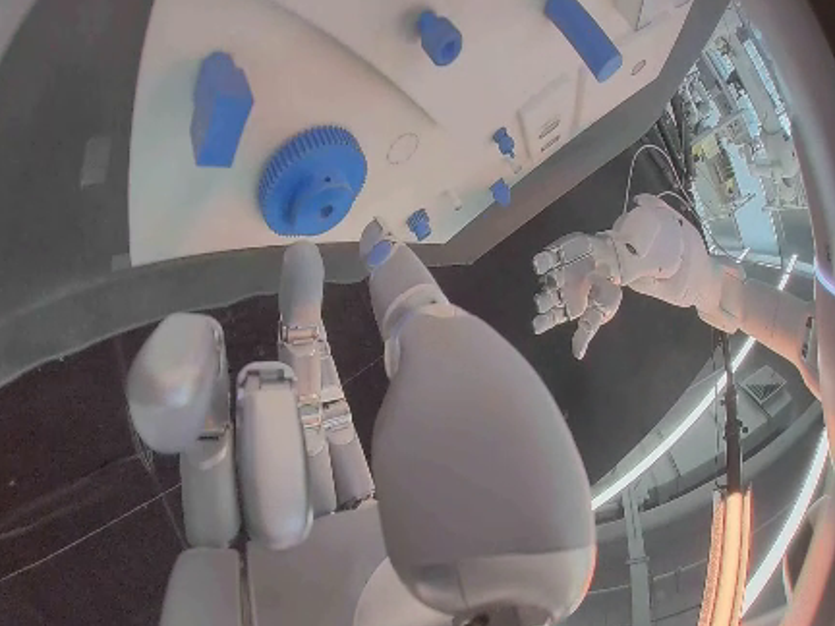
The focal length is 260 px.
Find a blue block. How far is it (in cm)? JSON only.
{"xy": [225, 101], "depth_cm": 4.8}
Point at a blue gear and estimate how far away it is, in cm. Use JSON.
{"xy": [312, 180], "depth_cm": 10.8}
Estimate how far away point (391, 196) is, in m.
0.194
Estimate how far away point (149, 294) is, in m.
0.120
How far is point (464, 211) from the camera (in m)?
0.313
